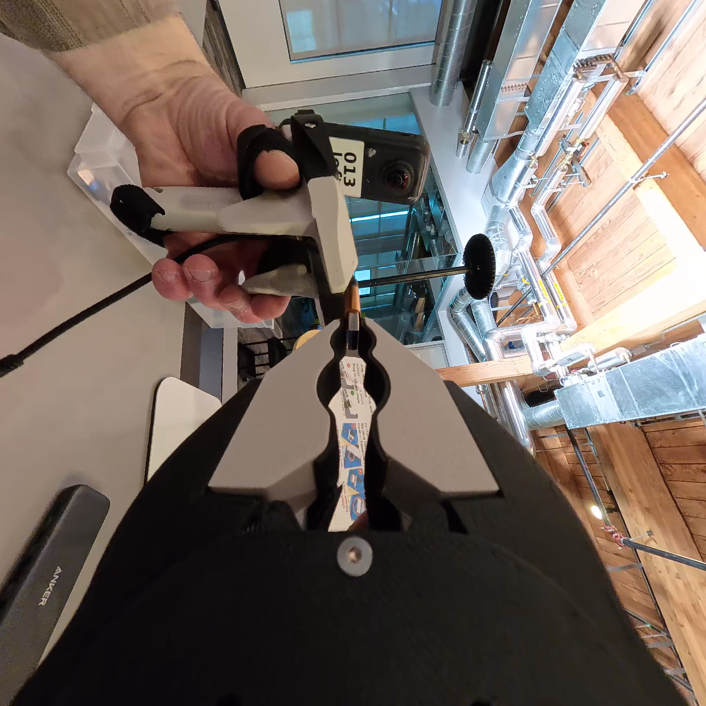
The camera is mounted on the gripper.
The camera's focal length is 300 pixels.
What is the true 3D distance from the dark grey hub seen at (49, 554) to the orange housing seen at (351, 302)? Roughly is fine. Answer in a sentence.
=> distance from the dark grey hub seen at (49, 554) to the orange housing seen at (351, 302) is roughly 258 mm
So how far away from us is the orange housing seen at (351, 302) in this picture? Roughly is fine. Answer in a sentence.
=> The orange housing seen at (351, 302) sits 141 mm from the camera.
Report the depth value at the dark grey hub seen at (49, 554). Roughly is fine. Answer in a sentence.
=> The dark grey hub seen at (49, 554) sits 194 mm from the camera.
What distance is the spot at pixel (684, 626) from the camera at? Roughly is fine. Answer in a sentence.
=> Relative to the camera, the spot at pixel (684, 626) sits at a depth of 2104 mm.
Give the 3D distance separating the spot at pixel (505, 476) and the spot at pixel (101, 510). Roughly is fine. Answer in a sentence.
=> distance from the spot at pixel (505, 476) to the spot at pixel (101, 510) is roughly 305 mm
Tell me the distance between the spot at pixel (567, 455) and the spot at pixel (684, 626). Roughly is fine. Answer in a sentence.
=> The actual distance between the spot at pixel (567, 455) and the spot at pixel (684, 626) is close to 1648 mm.
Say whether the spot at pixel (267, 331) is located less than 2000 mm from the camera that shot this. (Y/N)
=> N.
